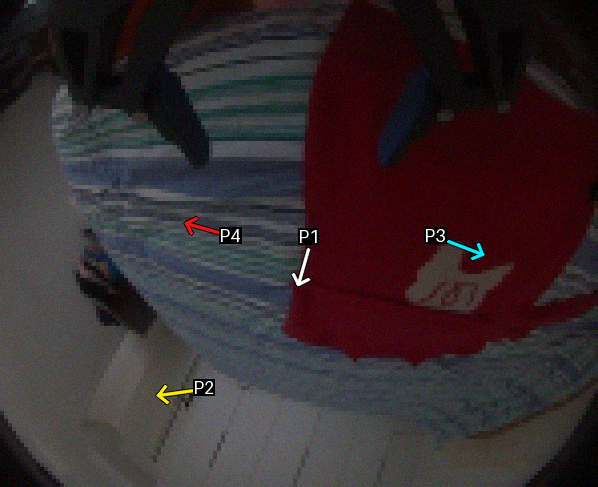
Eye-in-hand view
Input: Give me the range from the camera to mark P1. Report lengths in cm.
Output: 28.2 cm
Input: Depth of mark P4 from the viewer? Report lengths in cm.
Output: 27.1 cm
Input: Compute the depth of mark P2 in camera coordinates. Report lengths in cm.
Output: 186.9 cm
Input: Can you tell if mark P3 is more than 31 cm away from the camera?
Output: no
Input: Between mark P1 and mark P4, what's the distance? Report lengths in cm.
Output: 16.2 cm
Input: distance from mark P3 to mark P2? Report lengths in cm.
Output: 319.1 cm
